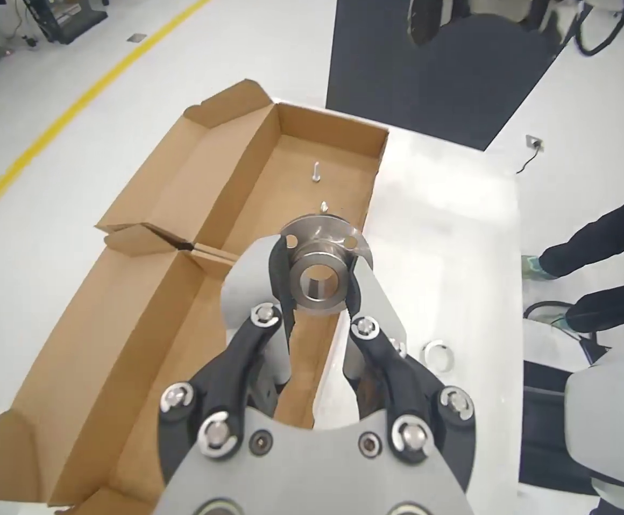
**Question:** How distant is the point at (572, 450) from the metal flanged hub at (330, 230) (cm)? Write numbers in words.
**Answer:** Fifty-three centimetres.

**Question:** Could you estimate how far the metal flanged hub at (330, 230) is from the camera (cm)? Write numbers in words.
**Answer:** Thirteen centimetres.

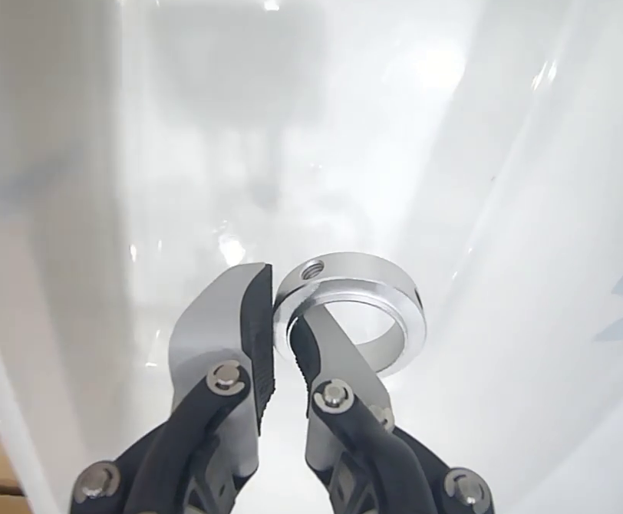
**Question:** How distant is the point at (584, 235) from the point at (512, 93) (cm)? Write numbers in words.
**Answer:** Nine centimetres.

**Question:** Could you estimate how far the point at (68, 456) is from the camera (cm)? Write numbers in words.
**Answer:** Fourteen centimetres.

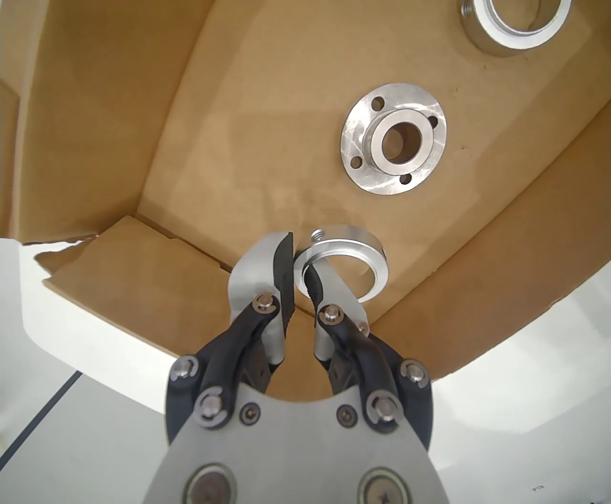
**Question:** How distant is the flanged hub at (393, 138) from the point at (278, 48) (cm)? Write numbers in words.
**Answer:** Eight centimetres.

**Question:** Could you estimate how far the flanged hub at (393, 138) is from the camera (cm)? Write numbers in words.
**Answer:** Thirteen centimetres.

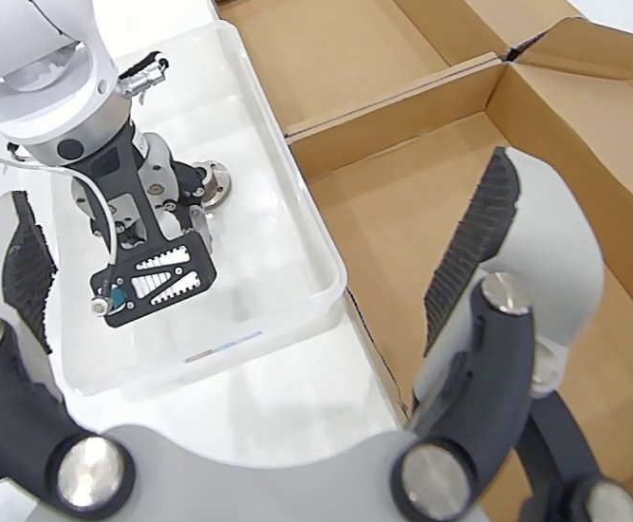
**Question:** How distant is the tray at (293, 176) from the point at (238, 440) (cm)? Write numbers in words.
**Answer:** Twenty centimetres.

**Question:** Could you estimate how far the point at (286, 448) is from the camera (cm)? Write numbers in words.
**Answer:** Thirty-seven centimetres.

